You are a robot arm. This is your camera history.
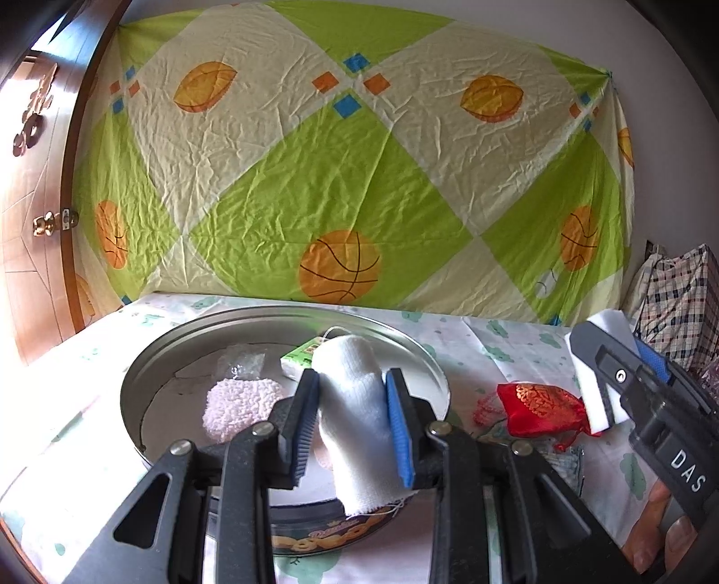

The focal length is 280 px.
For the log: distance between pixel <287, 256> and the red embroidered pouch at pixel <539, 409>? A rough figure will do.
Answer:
about 440mm
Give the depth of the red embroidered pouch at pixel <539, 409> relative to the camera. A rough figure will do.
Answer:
about 177mm
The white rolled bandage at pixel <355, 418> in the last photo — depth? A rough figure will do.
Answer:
about 104mm
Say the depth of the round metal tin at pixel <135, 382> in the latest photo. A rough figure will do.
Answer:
about 173mm
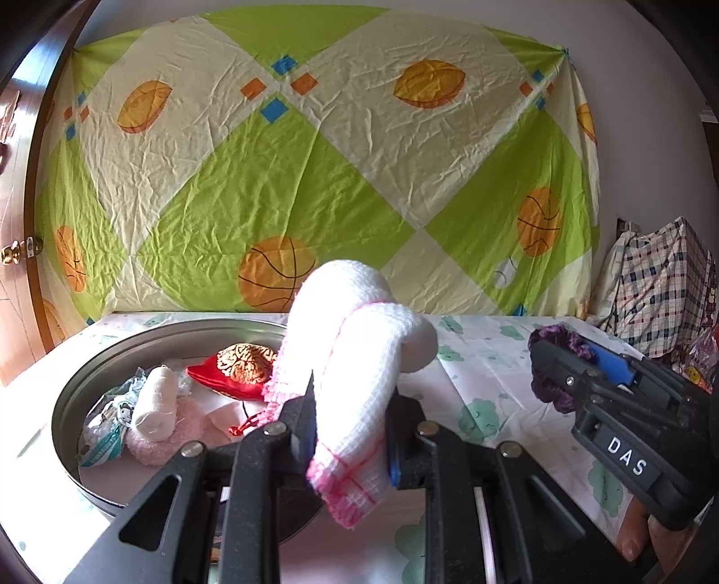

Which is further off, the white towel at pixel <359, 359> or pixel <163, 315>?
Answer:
pixel <163, 315>
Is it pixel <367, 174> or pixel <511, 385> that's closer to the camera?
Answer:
pixel <511, 385>
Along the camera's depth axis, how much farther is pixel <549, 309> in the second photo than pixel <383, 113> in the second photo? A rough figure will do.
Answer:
about 166mm
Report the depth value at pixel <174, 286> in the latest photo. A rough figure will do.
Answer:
about 453mm
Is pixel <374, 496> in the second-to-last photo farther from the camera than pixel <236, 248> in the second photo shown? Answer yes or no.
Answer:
no
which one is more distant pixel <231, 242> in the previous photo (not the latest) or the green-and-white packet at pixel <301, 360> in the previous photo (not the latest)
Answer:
pixel <231, 242> in the previous photo (not the latest)
